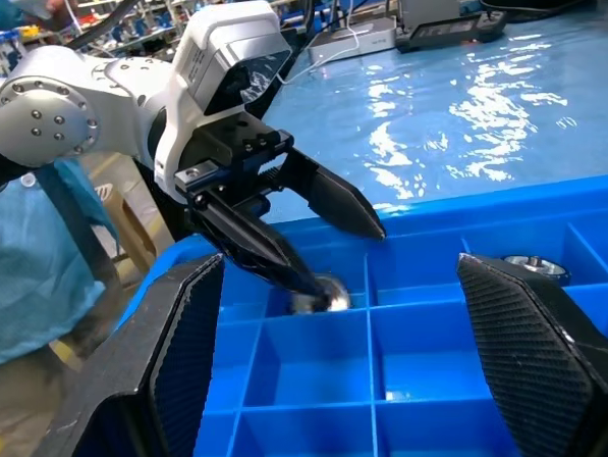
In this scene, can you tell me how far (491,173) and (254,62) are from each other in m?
0.259

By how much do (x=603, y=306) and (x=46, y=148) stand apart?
29.8 centimetres

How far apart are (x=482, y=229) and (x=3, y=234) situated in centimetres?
65.1

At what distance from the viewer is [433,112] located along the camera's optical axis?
0.493 m

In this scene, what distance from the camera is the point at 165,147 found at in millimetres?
202

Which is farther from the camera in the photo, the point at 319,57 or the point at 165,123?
the point at 319,57

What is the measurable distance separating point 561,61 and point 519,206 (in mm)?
468

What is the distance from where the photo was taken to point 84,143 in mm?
235

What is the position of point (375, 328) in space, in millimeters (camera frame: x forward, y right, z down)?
(190, 34, 47)

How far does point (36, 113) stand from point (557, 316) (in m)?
0.259

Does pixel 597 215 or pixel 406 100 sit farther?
pixel 406 100

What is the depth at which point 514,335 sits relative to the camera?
79mm

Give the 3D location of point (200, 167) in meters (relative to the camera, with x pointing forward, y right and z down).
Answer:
(0.192, -0.050, -0.029)

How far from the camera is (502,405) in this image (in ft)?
0.274

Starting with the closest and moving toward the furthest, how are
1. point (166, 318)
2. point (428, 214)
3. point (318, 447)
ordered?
point (166, 318), point (318, 447), point (428, 214)

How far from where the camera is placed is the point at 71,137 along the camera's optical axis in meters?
0.228

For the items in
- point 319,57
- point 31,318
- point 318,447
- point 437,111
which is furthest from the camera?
point 319,57

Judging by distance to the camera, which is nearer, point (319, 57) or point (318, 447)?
point (318, 447)

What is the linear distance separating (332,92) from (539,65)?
30.1 centimetres

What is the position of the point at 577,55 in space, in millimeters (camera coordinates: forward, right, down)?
(545, 373, -235)

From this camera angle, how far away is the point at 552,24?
718mm

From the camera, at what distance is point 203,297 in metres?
0.084

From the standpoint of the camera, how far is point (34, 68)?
21.4 centimetres
